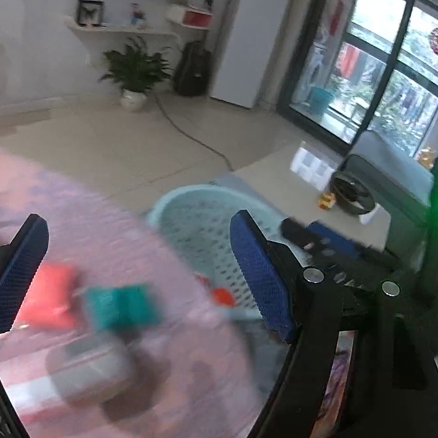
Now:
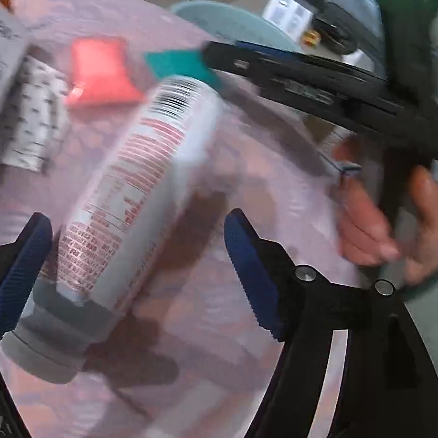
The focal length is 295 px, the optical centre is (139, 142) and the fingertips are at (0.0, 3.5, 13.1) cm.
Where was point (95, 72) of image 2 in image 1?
[34, 299]
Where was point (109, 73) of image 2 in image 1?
[46, 302]
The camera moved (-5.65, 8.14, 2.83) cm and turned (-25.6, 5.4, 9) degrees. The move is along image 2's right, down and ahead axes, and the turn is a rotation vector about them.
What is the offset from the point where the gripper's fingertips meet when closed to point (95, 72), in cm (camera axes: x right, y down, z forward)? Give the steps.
Same point in image 1: (34, 299)
Lens distortion: too large to triangulate
Depth ~ 18.1 cm
Right of the camera = (x - centre x) * depth / focal length = (95 - 139) * 18.1 / 295 = -2.7 cm
Down from the camera = (y - centre y) * depth / focal length = (72 - 142) * 18.1 / 295 = -4.3 cm
From the fingertips = (right, down, depth) - fingertips = (-2.7, -4.3, 18.1) - (0.0, 3.5, 13.1) = (-2.7, -7.8, 5.0) cm
If I closed now, would that point be between the fingertips? no
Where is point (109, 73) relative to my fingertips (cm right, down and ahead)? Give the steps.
Same point in image 1: (46, 302)
Lens distortion: too large to triangulate
Depth ~ 18.3 cm
Right of the camera = (x - centre x) * depth / focal length = (109 - 139) * 18.3 / 295 = -1.9 cm
Down from the camera = (y - centre y) * depth / focal length = (73 - 142) * 18.3 / 295 = -4.3 cm
From the fingertips = (right, down, depth) - fingertips = (-1.9, -4.3, 18.3) - (0.0, 3.5, 13.1) = (-1.9, -7.8, 5.2) cm
If I closed now, would that point be between the fingertips? no
